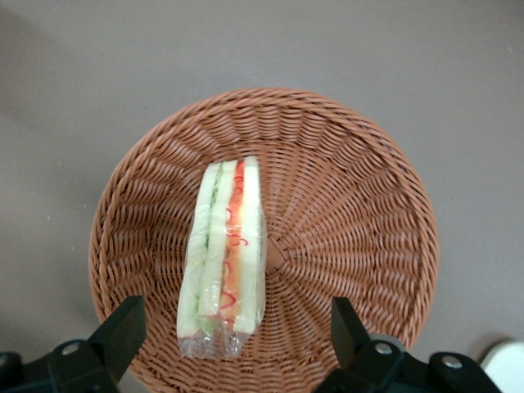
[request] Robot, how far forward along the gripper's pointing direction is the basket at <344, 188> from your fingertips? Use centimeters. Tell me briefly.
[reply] About 14.8 cm.
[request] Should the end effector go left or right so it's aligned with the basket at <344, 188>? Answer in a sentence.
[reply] Pretty sure it's right.
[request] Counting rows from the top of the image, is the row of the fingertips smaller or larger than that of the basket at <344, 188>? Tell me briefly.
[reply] The row number is larger for the fingertips.
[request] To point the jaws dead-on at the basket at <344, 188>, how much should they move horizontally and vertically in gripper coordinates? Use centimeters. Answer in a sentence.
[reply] You'd move 8.9 cm to the right and 4.0 cm up.
